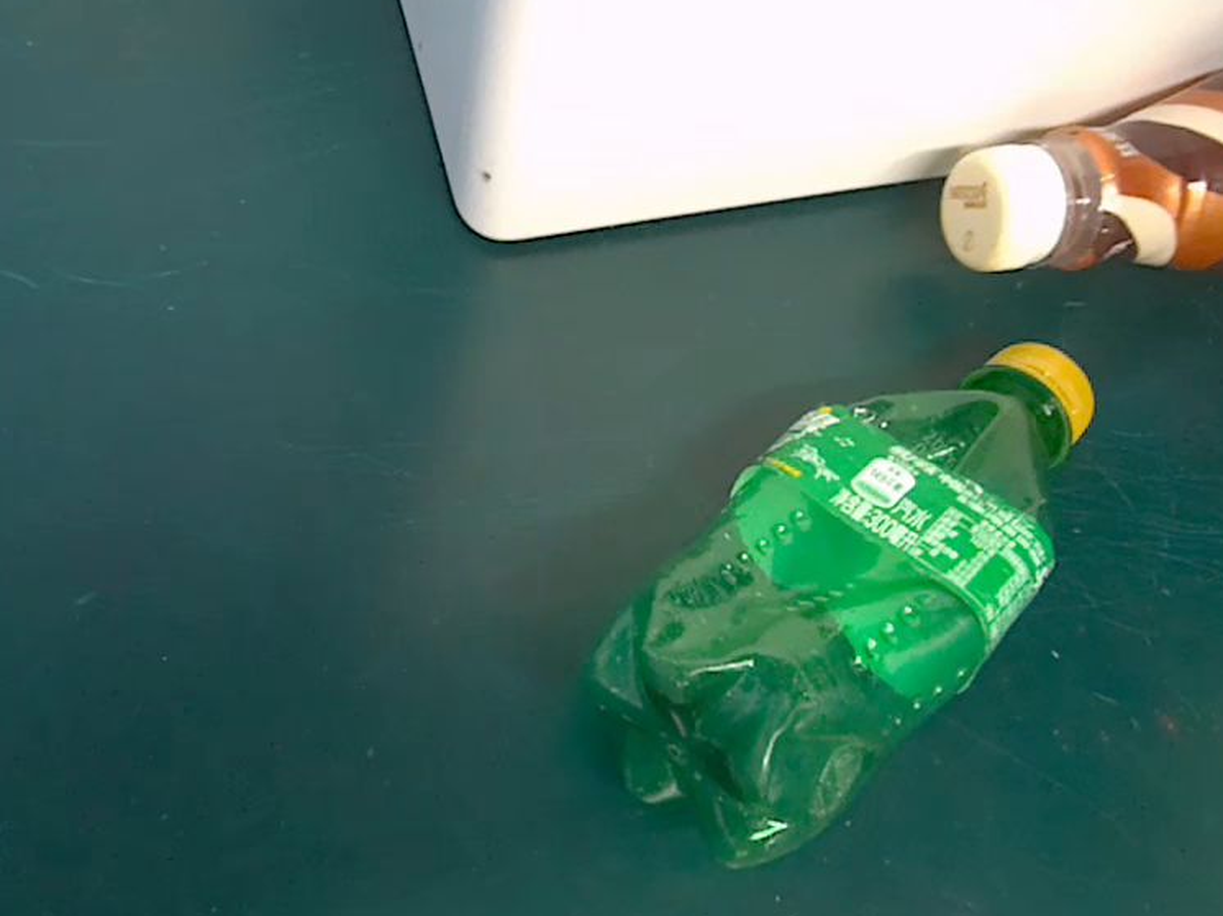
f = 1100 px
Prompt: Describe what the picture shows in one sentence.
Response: A dented green plastic bottle with a yellow cap lies on a dark green scratched surface, near a brown bottle with a cream-white cap and a large white object with a rounded corner.

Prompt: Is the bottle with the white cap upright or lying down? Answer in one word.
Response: Lying

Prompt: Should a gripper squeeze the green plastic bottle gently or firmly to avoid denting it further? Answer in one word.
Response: Gently

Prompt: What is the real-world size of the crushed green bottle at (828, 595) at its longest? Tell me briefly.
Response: Maybe 157 mm.

